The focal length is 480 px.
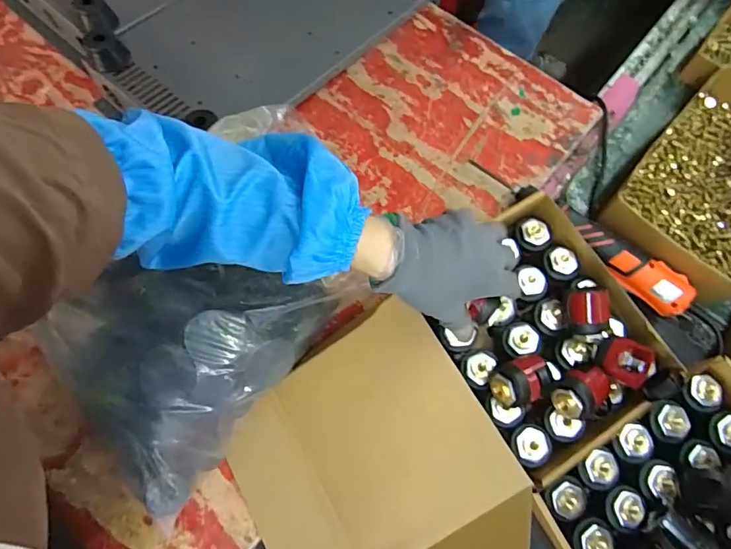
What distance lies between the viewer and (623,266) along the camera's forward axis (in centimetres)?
53.2

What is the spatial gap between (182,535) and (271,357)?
22.6 centimetres

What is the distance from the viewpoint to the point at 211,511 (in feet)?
1.64

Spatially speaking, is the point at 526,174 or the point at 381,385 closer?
the point at 381,385

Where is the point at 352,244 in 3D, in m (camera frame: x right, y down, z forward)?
(-0.009, -0.022, 0.352)

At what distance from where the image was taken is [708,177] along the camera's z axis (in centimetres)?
59.4

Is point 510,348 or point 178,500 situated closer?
point 178,500

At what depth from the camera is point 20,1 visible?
73.5 centimetres

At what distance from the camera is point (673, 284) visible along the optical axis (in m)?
0.52

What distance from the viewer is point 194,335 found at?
410 mm

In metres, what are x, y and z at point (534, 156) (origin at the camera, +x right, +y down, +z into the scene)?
(0.226, -0.157, 0.619)

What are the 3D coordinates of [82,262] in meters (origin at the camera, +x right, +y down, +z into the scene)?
(-0.176, -0.007, 0.310)

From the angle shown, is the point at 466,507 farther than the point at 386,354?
No

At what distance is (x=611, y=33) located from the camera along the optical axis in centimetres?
177.0

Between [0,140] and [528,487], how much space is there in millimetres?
463

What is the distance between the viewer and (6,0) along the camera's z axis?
0.74 metres

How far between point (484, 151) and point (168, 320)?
1.419 ft

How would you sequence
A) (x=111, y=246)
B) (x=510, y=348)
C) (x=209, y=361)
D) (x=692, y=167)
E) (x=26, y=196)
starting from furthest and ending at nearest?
(x=692, y=167) > (x=510, y=348) > (x=209, y=361) > (x=111, y=246) > (x=26, y=196)

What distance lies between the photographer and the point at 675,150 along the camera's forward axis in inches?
23.50

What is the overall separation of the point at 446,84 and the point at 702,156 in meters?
0.35

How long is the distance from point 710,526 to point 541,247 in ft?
1.01

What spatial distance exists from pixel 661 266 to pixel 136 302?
1.791 feet

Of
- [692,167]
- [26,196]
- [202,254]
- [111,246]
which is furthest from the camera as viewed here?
[692,167]
